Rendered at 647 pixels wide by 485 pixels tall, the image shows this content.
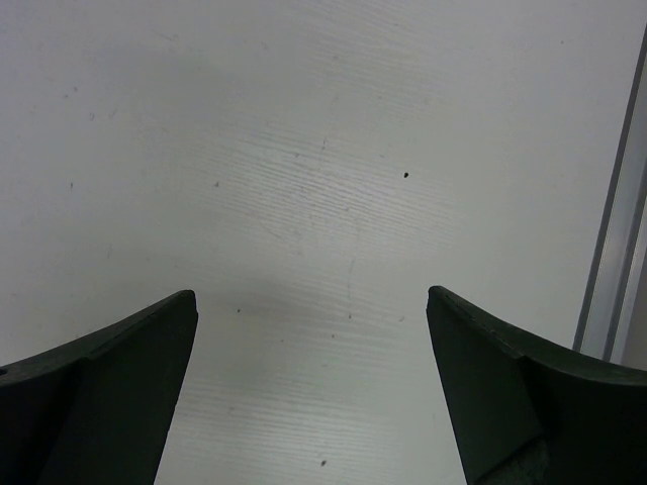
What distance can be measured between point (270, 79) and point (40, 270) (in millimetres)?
186

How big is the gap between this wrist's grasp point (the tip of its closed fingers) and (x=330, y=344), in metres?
0.132

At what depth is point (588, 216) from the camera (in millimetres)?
304

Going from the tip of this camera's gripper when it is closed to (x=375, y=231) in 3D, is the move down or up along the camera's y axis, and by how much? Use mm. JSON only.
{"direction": "up", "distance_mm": 29}

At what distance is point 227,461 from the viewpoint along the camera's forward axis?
0.262m

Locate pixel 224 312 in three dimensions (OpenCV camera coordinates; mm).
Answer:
(-65, 44, 259)

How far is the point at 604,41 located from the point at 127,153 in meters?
0.355

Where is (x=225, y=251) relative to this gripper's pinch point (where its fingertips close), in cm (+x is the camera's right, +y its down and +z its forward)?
(-5.9, -1.6, 11.0)

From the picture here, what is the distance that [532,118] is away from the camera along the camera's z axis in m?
0.293

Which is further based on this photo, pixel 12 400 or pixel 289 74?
pixel 289 74

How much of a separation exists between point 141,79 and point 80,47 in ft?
0.128

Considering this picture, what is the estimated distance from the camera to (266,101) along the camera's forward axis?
26.1 centimetres

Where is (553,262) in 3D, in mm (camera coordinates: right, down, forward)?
(172, 13, 299)

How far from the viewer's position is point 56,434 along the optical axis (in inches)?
2.81

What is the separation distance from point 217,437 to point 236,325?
2.93 inches

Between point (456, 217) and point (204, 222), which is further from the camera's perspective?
point (456, 217)

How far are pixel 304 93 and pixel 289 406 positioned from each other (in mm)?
210

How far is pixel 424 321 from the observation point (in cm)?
28.2

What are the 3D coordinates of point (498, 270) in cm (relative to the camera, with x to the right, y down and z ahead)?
(12.7, 1.8, 29.1)

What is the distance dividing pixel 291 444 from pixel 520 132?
0.274 m

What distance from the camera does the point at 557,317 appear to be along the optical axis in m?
0.301

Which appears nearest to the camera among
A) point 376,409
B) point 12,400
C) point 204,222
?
point 12,400

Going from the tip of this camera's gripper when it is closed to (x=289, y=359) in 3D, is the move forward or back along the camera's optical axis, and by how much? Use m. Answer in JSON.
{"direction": "forward", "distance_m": 0.118}

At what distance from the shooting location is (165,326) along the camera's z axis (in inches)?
4.71

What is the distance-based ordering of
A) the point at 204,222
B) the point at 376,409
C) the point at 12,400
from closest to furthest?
1. the point at 12,400
2. the point at 204,222
3. the point at 376,409

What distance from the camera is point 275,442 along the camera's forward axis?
267 millimetres

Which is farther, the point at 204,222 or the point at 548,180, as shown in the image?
the point at 548,180
